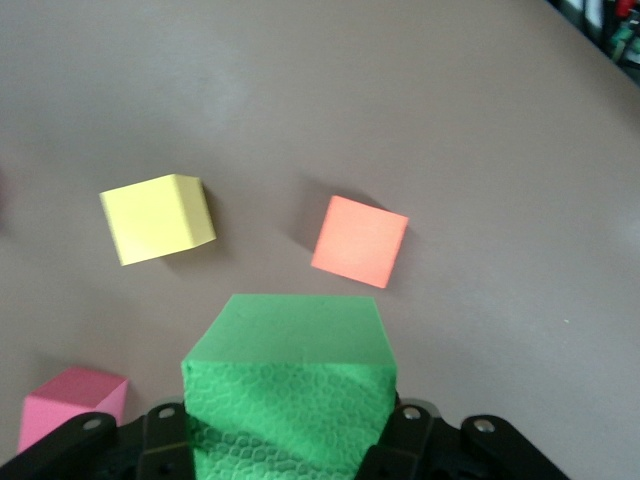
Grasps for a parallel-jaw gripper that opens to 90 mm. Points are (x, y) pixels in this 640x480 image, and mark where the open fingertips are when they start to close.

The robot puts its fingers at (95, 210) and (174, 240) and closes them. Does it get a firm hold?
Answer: No

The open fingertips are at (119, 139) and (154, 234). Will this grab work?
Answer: No

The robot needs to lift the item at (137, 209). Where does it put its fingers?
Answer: [[147, 170], [178, 264]]

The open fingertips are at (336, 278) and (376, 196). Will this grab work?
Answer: Yes

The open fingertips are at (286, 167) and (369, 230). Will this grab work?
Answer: No

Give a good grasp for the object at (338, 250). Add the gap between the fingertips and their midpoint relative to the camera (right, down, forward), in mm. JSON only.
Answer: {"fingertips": [[310, 223], [402, 252]], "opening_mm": 84, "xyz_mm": [29, -6, 339]}

